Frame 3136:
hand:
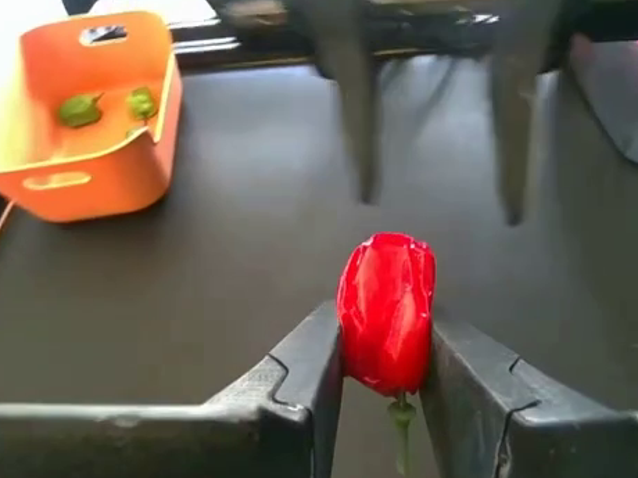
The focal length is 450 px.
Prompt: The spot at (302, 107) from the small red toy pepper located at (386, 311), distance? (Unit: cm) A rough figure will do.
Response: 38 cm.

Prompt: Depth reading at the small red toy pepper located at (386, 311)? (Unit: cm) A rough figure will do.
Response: 9 cm.

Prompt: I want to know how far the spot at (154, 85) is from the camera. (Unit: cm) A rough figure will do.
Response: 48 cm.

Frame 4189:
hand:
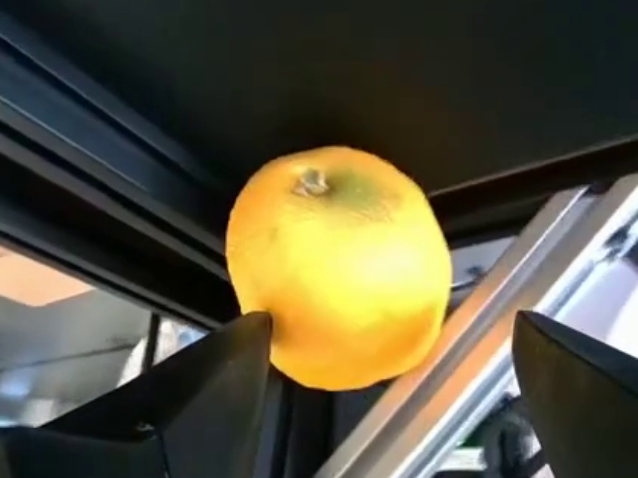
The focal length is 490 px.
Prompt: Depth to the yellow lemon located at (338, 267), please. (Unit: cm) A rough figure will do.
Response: 11 cm.

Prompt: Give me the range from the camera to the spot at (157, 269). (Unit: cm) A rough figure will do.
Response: 18 cm.

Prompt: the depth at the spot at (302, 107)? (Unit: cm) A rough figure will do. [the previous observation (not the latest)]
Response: 44 cm.

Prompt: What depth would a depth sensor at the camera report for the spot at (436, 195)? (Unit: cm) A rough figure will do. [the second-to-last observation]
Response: 36 cm.

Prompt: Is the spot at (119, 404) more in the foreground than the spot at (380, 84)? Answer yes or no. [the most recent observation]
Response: Yes.

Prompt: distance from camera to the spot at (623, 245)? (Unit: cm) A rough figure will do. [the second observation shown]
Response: 14 cm.

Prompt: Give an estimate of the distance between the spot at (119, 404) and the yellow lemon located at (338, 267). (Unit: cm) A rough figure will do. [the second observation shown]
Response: 5 cm.

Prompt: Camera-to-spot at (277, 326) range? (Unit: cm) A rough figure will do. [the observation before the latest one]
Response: 31 cm.

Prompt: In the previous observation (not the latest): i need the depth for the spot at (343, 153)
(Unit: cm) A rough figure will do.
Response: 40 cm.

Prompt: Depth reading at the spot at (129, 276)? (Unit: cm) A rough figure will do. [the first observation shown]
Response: 35 cm.

